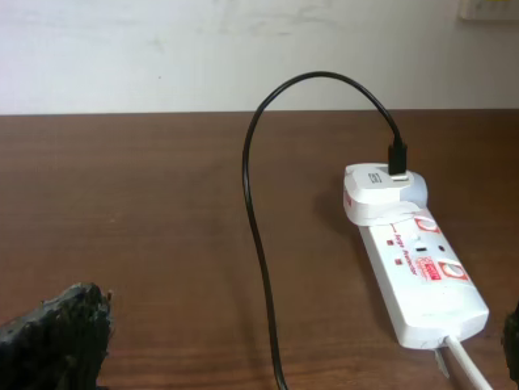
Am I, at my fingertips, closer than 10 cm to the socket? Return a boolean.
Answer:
false
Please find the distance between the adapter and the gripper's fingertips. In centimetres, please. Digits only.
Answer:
26
